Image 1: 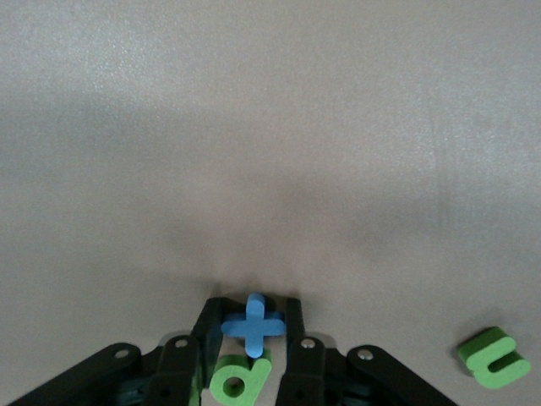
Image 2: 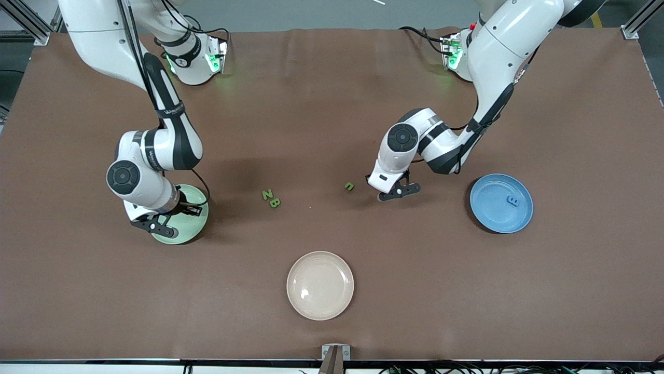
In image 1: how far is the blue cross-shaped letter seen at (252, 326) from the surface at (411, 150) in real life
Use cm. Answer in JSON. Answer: {"estimate_cm": 10.5}
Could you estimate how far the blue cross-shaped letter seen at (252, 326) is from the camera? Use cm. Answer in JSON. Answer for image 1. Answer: {"estimate_cm": 15.0}
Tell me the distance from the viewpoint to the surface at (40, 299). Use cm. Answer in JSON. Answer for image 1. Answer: {"estimate_cm": 15.8}
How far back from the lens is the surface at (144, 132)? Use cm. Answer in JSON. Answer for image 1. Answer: {"estimate_cm": 14.0}
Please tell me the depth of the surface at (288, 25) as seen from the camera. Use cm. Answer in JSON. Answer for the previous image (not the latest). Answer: {"estimate_cm": 13.0}
